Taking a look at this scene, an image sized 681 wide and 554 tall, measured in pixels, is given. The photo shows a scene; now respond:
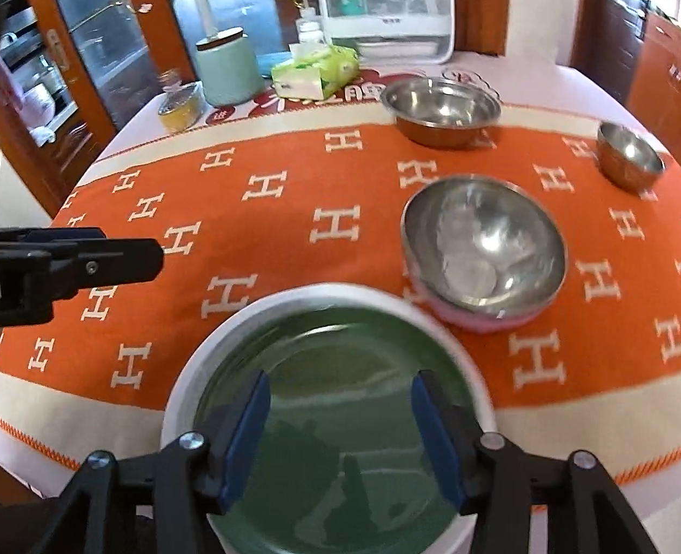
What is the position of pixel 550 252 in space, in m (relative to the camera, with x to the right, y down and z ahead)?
(0.150, -0.019, 0.201)

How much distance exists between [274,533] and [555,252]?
10.53 inches

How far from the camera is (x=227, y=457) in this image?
7.1cm

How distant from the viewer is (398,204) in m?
0.322

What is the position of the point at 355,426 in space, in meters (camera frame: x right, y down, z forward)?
(0.010, 0.098, 0.201)

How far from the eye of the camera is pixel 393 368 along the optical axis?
22.0cm

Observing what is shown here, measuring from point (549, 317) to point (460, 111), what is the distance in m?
0.307

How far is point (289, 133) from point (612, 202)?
441mm

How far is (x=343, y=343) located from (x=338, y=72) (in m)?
0.452

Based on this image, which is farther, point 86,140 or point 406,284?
point 86,140

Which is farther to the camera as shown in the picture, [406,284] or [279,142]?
[279,142]

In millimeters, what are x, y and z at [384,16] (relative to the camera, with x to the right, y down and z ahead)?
(80, -483, 467)

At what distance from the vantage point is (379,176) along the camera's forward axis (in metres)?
0.352

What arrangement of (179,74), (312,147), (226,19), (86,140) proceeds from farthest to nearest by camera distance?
(86,140) > (179,74) > (226,19) > (312,147)

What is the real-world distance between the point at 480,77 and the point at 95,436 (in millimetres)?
788

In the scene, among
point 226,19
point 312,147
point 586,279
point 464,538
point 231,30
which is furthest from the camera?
point 226,19

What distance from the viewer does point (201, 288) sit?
0.950 feet

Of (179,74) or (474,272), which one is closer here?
(474,272)

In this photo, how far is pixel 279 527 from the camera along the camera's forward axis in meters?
0.161

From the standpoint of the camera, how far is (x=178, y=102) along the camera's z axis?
0.486 meters

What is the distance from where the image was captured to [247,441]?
8.5 centimetres

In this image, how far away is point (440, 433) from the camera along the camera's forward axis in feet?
0.272

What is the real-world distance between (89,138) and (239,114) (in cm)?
131.8
